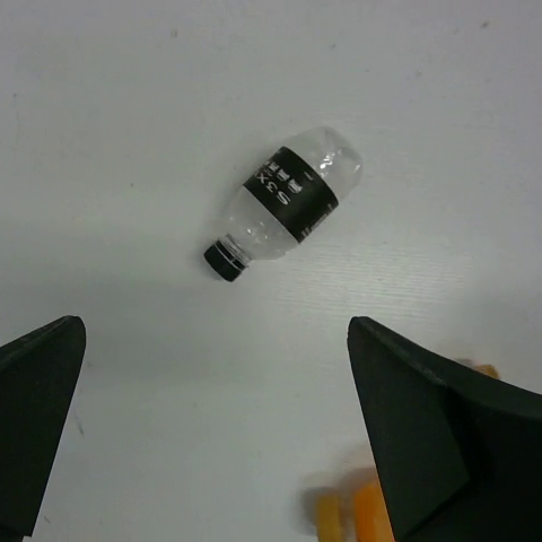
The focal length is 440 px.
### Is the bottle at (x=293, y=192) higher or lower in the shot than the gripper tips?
higher

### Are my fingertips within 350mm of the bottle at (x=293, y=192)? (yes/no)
yes

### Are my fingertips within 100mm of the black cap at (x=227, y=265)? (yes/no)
no

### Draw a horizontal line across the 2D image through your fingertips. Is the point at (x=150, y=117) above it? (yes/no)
yes

